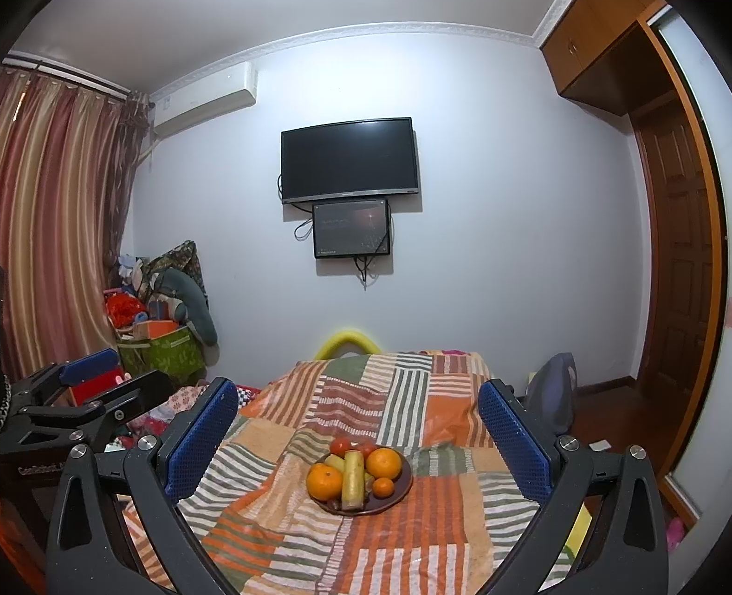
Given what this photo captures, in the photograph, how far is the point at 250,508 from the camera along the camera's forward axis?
36.5 centimetres

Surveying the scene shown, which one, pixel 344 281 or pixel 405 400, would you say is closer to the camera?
pixel 405 400

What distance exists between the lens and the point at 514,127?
4.314 feet

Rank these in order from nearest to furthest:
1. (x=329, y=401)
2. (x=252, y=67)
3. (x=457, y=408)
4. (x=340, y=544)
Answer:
(x=340, y=544) < (x=457, y=408) < (x=329, y=401) < (x=252, y=67)

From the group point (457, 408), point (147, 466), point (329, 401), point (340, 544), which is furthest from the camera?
point (329, 401)

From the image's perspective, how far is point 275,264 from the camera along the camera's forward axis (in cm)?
157.7

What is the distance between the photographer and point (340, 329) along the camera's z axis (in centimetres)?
159.2

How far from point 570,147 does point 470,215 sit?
89.8 cm

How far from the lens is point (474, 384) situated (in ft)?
2.427

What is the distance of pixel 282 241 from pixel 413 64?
1.373 metres

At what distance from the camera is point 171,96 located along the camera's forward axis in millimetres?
1337

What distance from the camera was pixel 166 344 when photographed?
4.367ft

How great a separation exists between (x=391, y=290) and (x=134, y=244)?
6.482 ft

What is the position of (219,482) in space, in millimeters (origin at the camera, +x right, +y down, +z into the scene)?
(-279, 355, 413)

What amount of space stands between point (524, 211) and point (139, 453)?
172.3 centimetres

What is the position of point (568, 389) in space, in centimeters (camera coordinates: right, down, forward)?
(109.2, 48.2, 120.4)

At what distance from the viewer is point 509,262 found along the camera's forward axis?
56.62 inches

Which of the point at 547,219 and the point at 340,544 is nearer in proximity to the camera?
the point at 340,544

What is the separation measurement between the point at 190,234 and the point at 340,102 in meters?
1.254

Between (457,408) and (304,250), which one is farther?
(304,250)

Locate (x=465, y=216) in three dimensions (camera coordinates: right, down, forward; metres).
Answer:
(0.532, -0.434, 1.432)

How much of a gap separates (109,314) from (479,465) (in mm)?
1985

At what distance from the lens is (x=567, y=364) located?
125.4 centimetres
